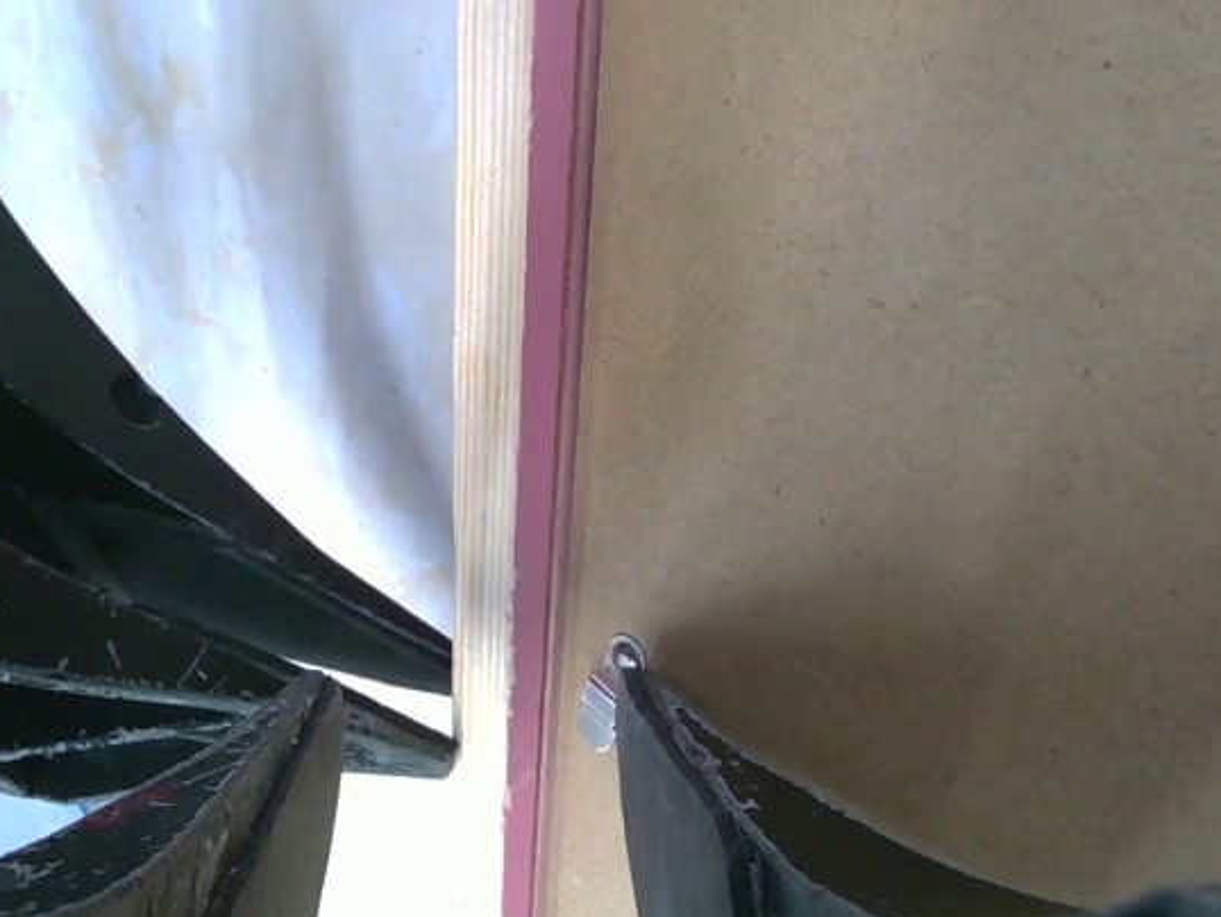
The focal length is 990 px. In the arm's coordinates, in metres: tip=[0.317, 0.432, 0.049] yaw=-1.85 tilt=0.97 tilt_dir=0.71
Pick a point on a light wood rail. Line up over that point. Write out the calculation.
Light wood rail: pixel (493, 343)
Going straight down, the gripper lands at: (537, 662)
Error right in the picture ~ -0.005 m
Error up in the picture ~ 0.051 m
Picture right, in the arm's axes = (cos(yaw), sin(yaw)) = (cos(-1.85), sin(-1.85)) = (-0.276, -0.961)
Picture up, in the arm's axes = (-sin(yaw), cos(yaw)) = (0.961, -0.276)
Move = error right * picture right + error up * picture up = -0.005 * (-0.276, -0.961) + 0.051 * (0.961, -0.276) = (0.050, -0.009) m
Goal = tip + move = (0.317, 0.432) + (0.050, -0.009) = (0.367, 0.423) m
Length of the move = sqrt(0.050**2 + (-0.009)**2) = 0.051 m
Already lined up (within 0.02 m)? 0.051 >= 0.02, so no
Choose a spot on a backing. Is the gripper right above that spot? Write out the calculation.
Backing: pixel (1020, 343)
Going straight down, the gripper lands at: (537, 662)
Error right in the picture ~ 0.064 m
Error up in the picture ~ 0.060 m
Picture right, in the arm's axes = (cos(yaw), sin(yaw)) = (cos(-1.85), sin(-1.85)) = (-0.276, -0.961)
Picture up, in the arm's axes = (-sin(yaw), cos(yaw)) = (0.961, -0.276)
Move = error right * picture right + error up * picture up = 0.064 * (-0.276, -0.961) + 0.060 * (0.961, -0.276) = (0.040, -0.078) m
Goal = tip + move = (0.317, 0.432) + (0.040, -0.078) = (0.357, 0.354) m
Length of the move = sqrt(0.040**2 + (-0.078)**2) = 0.088 m
Lined up (within 0.02 m)? 0.088 >= 0.02, so no
